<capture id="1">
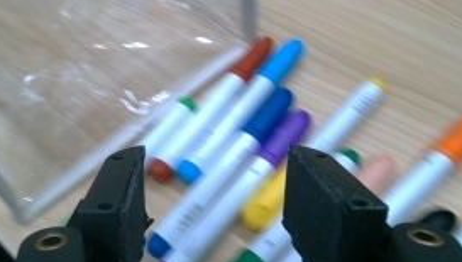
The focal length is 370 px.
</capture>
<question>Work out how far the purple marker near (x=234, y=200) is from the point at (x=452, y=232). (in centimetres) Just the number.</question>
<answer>11.7</answer>
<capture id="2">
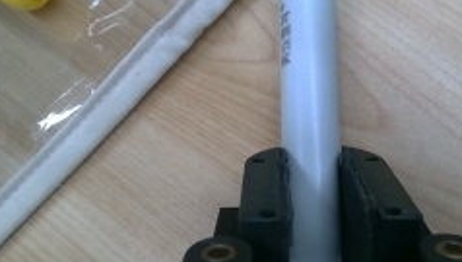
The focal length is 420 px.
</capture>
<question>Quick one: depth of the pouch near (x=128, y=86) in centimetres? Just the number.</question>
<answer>12.3</answer>
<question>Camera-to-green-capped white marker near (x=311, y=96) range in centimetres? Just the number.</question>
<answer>8.8</answer>
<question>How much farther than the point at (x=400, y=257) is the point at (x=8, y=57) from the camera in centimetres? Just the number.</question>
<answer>7.2</answer>
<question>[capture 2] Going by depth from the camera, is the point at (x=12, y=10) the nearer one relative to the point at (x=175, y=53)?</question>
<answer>No.</answer>
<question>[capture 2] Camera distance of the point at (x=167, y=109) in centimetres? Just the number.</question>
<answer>12.5</answer>
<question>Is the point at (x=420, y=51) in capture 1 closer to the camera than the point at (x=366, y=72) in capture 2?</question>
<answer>No.</answer>
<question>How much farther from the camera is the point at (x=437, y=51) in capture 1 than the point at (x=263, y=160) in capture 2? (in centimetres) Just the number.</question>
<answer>20.7</answer>
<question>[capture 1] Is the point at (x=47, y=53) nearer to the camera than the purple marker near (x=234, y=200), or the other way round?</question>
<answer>purple marker near (x=234, y=200)</answer>
